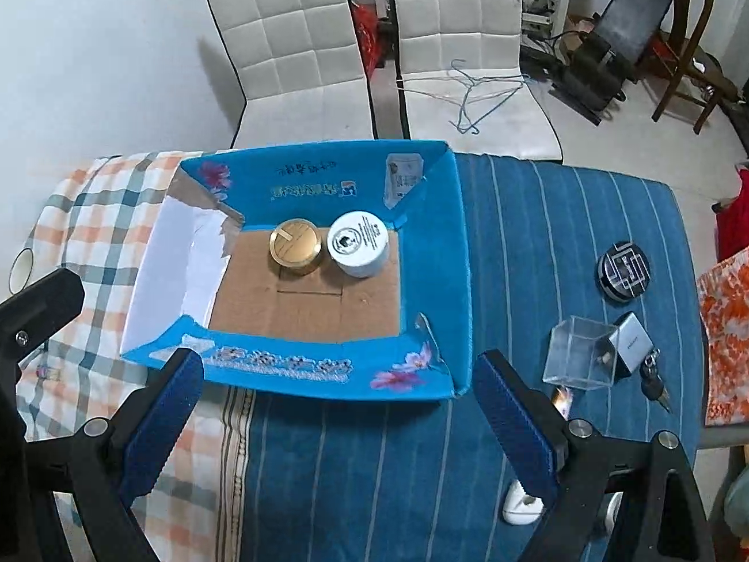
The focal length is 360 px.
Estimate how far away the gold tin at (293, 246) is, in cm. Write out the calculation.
Actual size: about 6.2 cm
Endpoints: (286, 268), (303, 220)
Size in the image = sqrt((303 - 286)^2 + (268 - 220)^2) = 51 px
Depth = focal length * actual size / size in the image = 360 * 6.2 / 51 = 43.8 cm
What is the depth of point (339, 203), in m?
0.422
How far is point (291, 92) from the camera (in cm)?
104.4
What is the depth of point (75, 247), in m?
0.526
